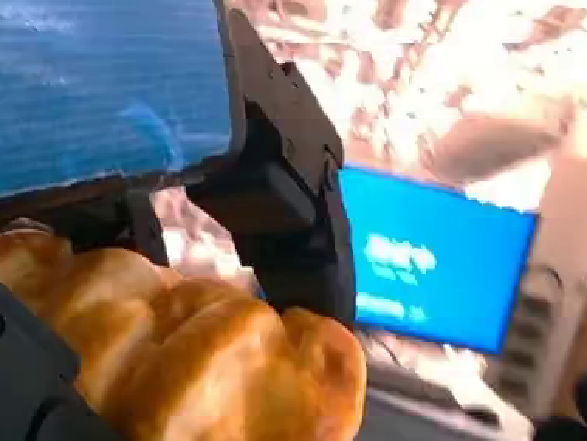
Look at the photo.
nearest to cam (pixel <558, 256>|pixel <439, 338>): pixel <439, 338>
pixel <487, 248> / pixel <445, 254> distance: 0.09 meters
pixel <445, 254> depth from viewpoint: 1.40 meters
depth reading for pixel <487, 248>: 1.41 meters
